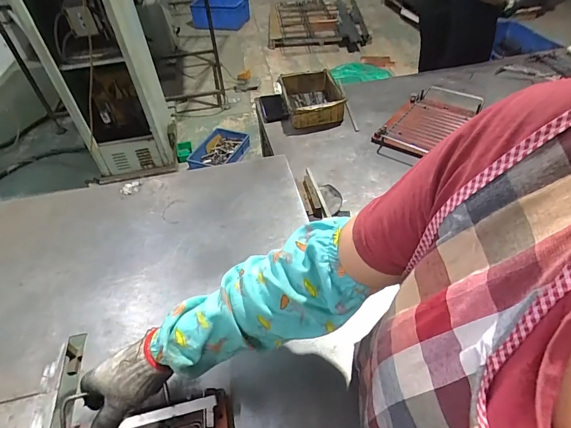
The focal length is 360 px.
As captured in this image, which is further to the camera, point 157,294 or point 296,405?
point 157,294

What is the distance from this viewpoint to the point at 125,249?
25.71 inches

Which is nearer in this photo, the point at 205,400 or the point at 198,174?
the point at 205,400

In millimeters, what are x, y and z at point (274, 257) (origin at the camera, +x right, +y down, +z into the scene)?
(-13, 48, 400)

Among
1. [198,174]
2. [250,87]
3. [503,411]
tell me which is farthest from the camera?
[250,87]

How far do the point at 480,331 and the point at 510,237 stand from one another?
5.8 cm

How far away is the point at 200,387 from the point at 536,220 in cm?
44.0

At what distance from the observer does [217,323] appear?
0.393 m

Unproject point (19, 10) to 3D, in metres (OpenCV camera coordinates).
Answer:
(-1.093, -0.838, 1.479)

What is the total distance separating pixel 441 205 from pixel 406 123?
0.935 meters

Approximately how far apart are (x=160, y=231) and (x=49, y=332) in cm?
23.4

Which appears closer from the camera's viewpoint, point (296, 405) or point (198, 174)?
point (296, 405)

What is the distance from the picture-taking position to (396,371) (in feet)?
0.863

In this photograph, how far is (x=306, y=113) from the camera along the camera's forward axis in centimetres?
109.6

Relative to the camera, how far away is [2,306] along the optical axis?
58.2cm

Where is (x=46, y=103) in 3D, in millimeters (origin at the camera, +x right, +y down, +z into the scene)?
(-1577, -728, 2380)

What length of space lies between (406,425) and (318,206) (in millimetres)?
620

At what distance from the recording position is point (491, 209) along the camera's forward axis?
0.223 metres

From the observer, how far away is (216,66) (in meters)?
2.682

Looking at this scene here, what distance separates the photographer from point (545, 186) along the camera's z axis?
0.673 feet

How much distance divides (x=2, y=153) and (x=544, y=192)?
9.545 ft

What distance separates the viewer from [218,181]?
2.531 ft

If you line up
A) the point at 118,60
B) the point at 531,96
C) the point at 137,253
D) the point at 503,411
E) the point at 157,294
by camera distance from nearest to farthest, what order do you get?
the point at 503,411, the point at 531,96, the point at 157,294, the point at 137,253, the point at 118,60
